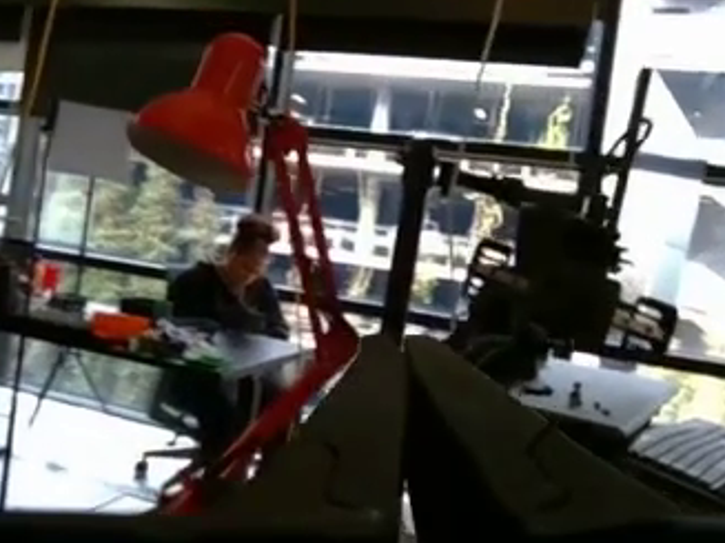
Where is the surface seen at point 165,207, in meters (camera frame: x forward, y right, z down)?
(3.745, -1.051, -0.342)

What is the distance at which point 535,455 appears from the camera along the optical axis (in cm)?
6.8

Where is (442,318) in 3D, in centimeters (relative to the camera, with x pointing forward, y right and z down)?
(337.1, 36.2, 21.3)

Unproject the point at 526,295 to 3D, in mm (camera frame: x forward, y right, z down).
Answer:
(629, 139, 20)

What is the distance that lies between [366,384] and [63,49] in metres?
4.327

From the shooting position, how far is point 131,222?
3.790 meters

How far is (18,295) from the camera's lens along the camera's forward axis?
2.347m

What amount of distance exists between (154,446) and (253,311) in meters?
0.937

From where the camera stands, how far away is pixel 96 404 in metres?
3.647

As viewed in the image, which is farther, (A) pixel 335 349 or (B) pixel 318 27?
(B) pixel 318 27

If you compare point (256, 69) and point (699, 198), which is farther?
point (699, 198)

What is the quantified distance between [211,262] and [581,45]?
189.3 cm

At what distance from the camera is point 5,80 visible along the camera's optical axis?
3.913 metres

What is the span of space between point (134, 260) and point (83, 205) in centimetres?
43.4

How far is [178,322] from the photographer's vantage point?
2499 millimetres

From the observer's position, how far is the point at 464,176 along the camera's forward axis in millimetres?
1260

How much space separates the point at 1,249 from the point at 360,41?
196.5 centimetres

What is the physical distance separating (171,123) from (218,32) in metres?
3.275

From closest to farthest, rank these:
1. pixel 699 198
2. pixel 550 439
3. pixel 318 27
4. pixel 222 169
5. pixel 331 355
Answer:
pixel 550 439 → pixel 222 169 → pixel 331 355 → pixel 699 198 → pixel 318 27

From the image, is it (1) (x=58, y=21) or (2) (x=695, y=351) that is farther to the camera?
(1) (x=58, y=21)

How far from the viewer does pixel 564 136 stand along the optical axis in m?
3.260

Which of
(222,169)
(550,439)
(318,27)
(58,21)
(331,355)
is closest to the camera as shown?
(550,439)

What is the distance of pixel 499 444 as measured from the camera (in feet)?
0.231
